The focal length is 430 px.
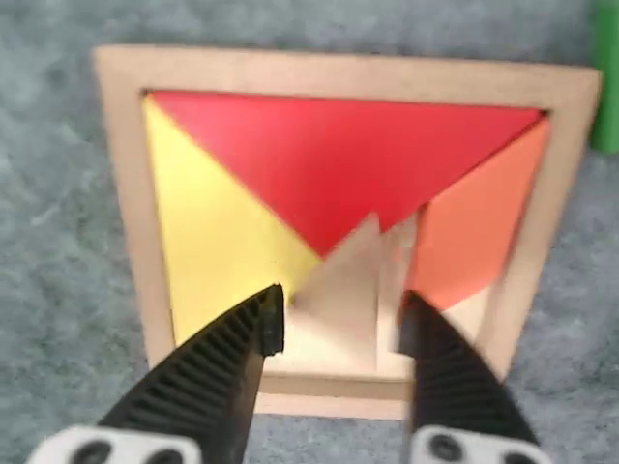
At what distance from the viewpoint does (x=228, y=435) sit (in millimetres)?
79

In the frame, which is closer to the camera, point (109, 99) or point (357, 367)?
point (109, 99)

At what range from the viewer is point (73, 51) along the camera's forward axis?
10.9 cm

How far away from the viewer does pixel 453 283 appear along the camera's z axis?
5.34 inches

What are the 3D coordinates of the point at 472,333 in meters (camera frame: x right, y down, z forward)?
(0.051, 0.034, 0.146)

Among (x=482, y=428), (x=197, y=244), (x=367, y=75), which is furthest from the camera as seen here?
(x=197, y=244)

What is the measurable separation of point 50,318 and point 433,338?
0.415 feet

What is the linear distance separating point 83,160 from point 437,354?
107 mm

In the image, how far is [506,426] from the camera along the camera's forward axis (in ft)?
0.260

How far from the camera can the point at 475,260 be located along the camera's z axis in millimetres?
132

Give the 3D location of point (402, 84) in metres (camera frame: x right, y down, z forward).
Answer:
(0.021, -0.037, 0.108)

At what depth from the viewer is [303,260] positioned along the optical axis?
0.135 meters

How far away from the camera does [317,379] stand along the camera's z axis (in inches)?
6.23

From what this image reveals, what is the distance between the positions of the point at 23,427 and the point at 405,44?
20.0 cm

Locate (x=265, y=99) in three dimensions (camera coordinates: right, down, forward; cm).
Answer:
(-1.4, -3.4, 11.2)

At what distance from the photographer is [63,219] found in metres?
0.131

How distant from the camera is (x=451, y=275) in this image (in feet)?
0.440

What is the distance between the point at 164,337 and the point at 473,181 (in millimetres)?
110

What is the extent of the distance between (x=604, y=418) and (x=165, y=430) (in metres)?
0.167

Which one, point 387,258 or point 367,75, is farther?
point 387,258

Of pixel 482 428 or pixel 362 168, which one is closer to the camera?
pixel 482 428

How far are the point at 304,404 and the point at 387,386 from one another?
0.100 ft

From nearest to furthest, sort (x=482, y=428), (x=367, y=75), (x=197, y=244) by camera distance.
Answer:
(x=482, y=428) → (x=367, y=75) → (x=197, y=244)
